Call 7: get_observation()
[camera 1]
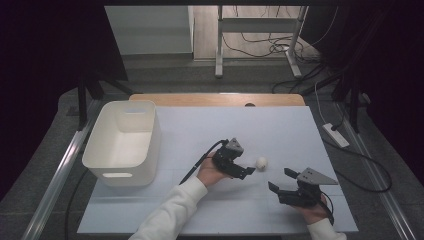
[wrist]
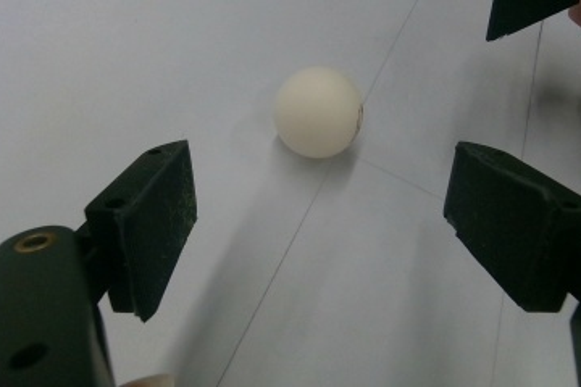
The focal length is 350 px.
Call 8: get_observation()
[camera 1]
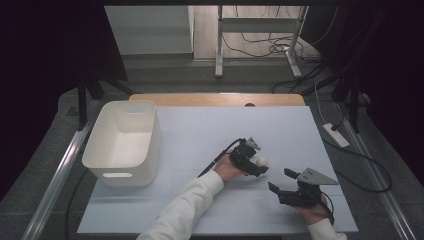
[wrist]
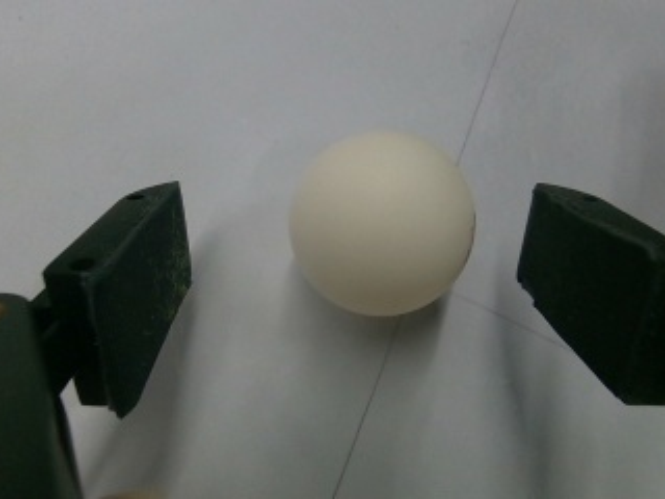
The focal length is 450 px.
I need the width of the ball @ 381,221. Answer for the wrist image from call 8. approximately 0.036 meters
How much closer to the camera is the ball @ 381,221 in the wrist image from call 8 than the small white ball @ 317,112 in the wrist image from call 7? 0.060 meters
